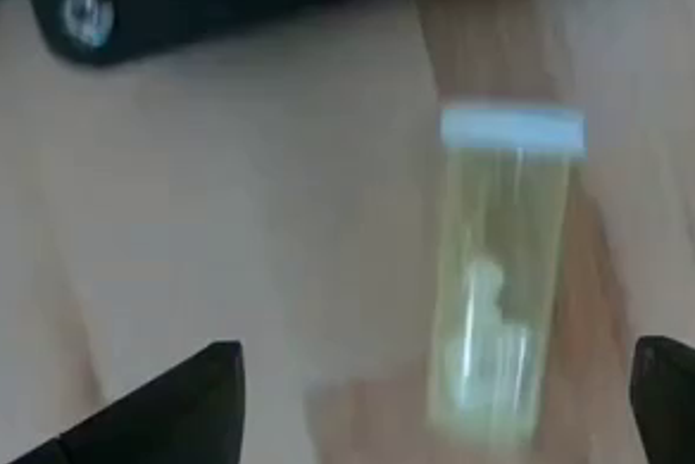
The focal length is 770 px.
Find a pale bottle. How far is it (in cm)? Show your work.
Position in the image: (503, 272)
Edges: (501, 444), (514, 104)
Size in pixels = sqrt((514 - 501)**2 + (444 - 104)**2) = 340 px
Actual size ~ 7.3 cm
Depth = focal length * actual size / size in pixels = 770 * 7.3 / 340 = 16.5 cm
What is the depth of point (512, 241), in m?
0.163
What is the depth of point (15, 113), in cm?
16.9
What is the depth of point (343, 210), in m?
0.165
